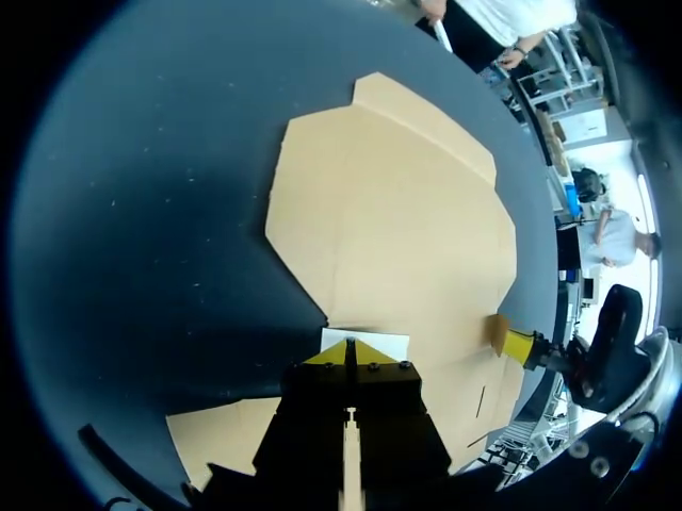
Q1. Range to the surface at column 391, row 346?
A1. 13.1 cm

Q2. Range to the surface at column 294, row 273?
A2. 10.6 cm

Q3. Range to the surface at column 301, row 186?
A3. 11.0 cm

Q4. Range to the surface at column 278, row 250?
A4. 10.3 cm

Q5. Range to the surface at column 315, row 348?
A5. 10.9 cm

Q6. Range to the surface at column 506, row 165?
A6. 25.5 cm

